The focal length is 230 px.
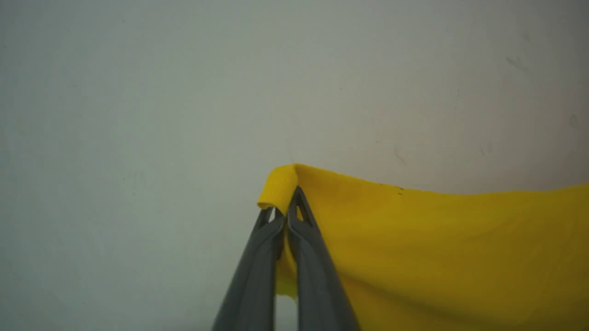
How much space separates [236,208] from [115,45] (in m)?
0.239

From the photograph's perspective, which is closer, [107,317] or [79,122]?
[79,122]

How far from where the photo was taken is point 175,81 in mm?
258

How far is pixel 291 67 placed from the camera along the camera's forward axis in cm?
33.9

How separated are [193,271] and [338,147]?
0.939ft

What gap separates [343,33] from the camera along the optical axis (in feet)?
1.152

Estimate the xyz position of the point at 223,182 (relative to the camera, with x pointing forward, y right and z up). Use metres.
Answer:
(0.291, -0.088, -0.029)

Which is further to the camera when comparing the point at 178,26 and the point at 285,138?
the point at 178,26

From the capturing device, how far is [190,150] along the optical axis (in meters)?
0.282

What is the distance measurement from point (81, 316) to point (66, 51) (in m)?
0.488

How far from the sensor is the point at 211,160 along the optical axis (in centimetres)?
28.3

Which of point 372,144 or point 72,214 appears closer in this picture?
point 372,144

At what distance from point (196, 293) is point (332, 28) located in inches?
18.59

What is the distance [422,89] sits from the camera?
34.8cm

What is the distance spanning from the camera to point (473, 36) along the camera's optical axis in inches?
13.57

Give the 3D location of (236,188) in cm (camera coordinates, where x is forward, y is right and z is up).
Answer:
(29.1, -7.3, -3.6)

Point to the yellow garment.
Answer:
[437, 248]

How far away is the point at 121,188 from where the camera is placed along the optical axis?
0.310m
